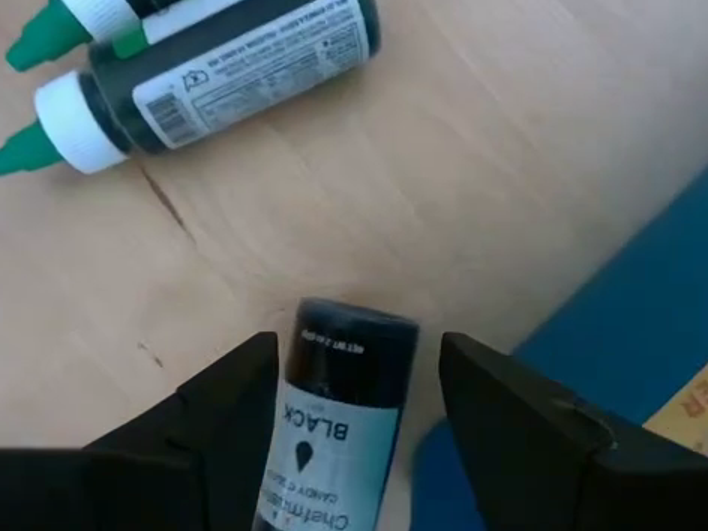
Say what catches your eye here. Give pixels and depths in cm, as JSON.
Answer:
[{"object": "small black bottle", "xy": [339, 423], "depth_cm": 11.5}]

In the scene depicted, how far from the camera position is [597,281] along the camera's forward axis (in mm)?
150

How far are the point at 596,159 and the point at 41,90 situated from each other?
0.528ft

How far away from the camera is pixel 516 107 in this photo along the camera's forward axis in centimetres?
15.4

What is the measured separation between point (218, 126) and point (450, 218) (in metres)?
0.07

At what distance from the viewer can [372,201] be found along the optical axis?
15.1cm

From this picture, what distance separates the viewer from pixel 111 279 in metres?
0.15

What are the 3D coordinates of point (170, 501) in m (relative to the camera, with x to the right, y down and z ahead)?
(-0.019, 0.024, 0.048)

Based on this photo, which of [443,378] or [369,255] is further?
[369,255]

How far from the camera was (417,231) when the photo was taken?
152 mm

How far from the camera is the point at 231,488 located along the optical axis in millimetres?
69

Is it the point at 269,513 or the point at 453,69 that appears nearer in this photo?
the point at 269,513

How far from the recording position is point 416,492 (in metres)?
0.14

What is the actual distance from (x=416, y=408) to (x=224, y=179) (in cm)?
9.3

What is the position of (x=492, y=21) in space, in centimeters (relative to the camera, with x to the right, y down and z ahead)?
(4.2, -7.5, 15.3)

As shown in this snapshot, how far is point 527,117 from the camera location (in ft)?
0.51

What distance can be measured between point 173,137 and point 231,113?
0.055ft

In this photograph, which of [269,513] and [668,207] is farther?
[668,207]
